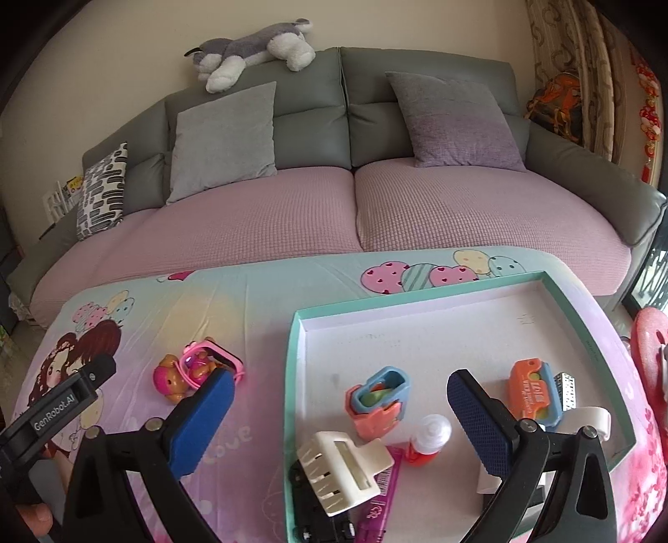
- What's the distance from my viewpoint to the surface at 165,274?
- 39.3 cm.
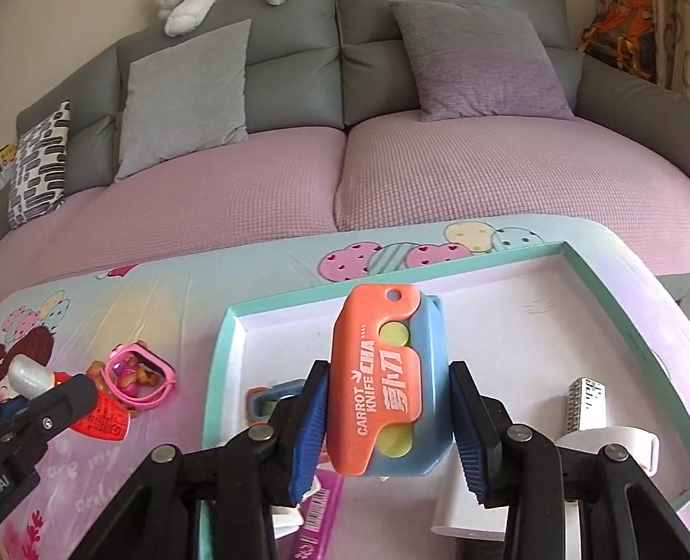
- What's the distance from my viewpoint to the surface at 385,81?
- 75.4 cm.
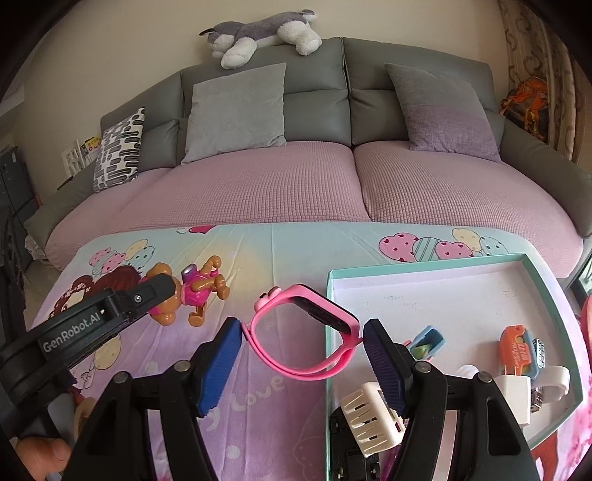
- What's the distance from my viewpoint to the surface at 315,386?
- 18.1 cm.
